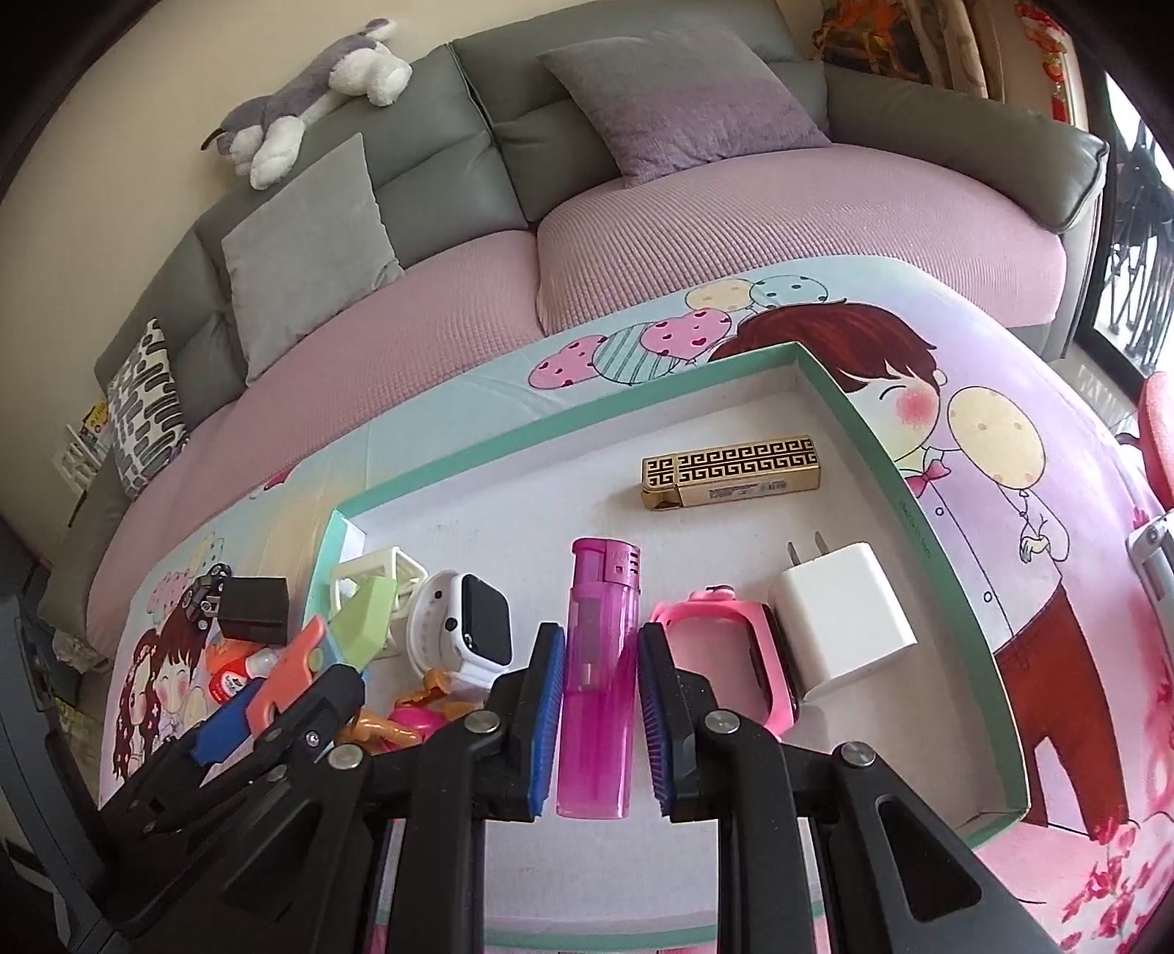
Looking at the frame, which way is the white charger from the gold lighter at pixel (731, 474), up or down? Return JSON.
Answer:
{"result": "down"}
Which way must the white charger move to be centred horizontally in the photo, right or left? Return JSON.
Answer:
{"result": "left"}
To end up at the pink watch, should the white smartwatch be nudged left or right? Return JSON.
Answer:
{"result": "right"}
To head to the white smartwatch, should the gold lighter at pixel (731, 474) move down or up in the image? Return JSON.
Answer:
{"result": "down"}
